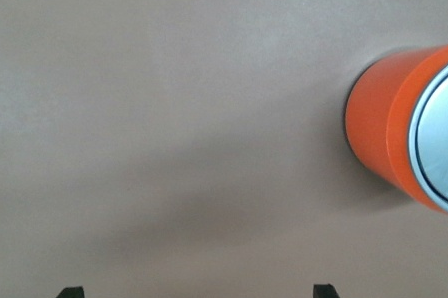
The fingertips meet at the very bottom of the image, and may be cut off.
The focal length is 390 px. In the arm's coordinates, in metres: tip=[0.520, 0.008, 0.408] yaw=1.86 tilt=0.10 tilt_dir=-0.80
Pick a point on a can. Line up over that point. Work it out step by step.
Can: pixel (444, 119)
Spot straight below the gripper: (239, 146)
Offset right in the picture ≈ 0.195 m
Offset up in the picture ≈ 0.056 m
Picture right, in the arm's axes = (cos(yaw), sin(yaw)) = (cos(1.86), sin(1.86)) = (-0.285, 0.958)
Picture up, in the arm's axes = (-sin(yaw), cos(yaw)) = (-0.958, -0.285)
Move = offset right × picture right + offset up × picture up = 0.195 × (-0.285, 0.958) + 0.056 × (-0.958, -0.285) = (-0.109, 0.171) m
Target = tip + move = (0.520, 0.008) + (-0.109, 0.171) = (0.411, 0.179) m
Distance to move = √((-0.109)² + 0.171²) = 0.203 m
Lined up already (within 0.02 m)? 0.203 ≥ 0.02, so no
